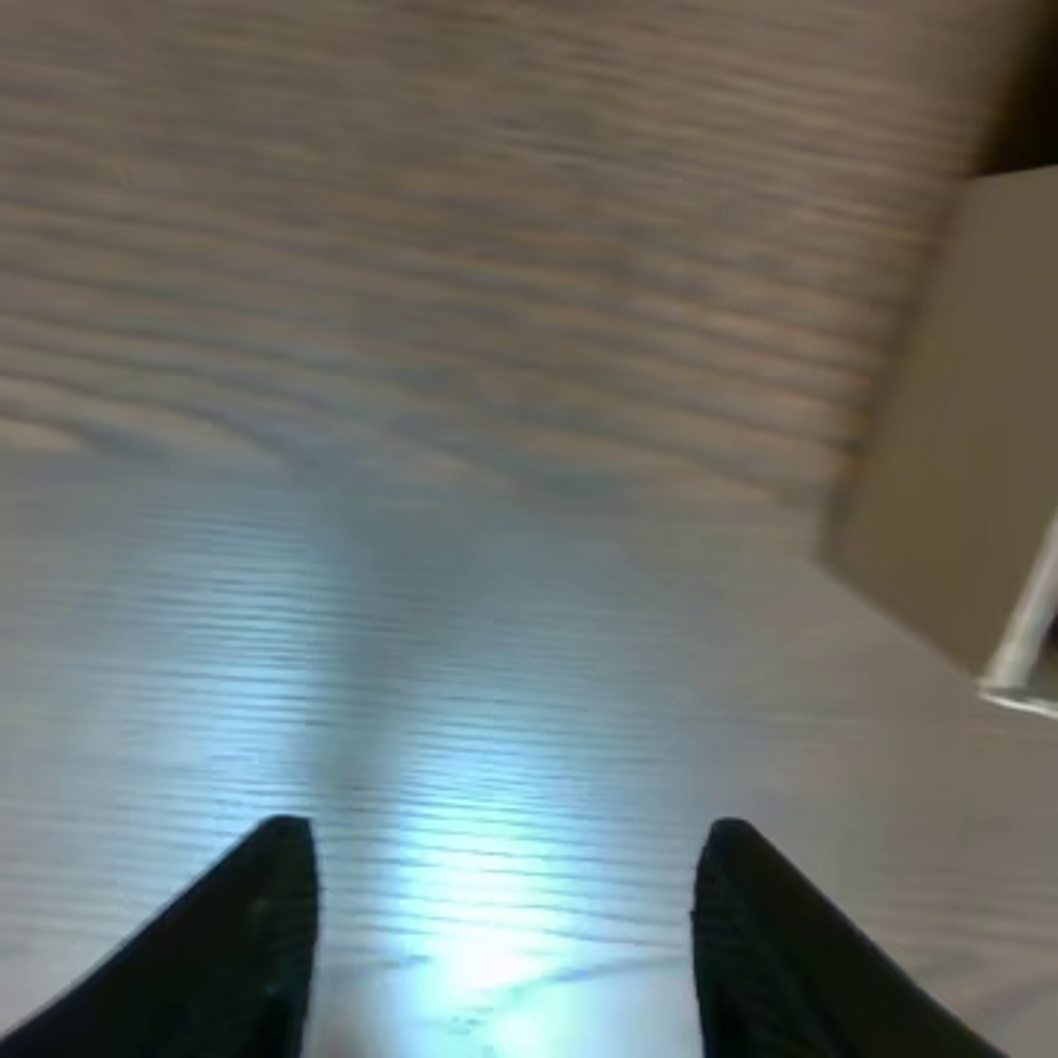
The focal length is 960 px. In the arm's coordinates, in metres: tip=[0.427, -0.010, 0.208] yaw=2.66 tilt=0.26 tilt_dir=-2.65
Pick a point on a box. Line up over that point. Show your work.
Box: at (953, 545)
Going straight down, the gripper lands at: (396, 471)
Offset right in the image: about 0.163 m
Offset up in the image: about -0.016 m
Image right, in the arm's axes = (cos(yaw), sin(yaw)) = (cos(2.66), sin(2.66)) = (-0.886, 0.463)
Image up, in the arm's axes = (-sin(yaw), cos(yaw)) = (-0.463, -0.886)
Move = offset right * image right + offset up * image up = 0.163 * (-0.886, 0.463) + (-0.016) * (-0.463, -0.886) = (-0.137, 0.090) m
Goal = tip + move = (0.427, -0.010) + (-0.137, 0.090) = (0.290, 0.080) m
Distance to move = sqrt((-0.137)^2 + 0.090^2) = 0.164 m
Lined up already (within 0.02 m)? 0.164 >= 0.02, so no
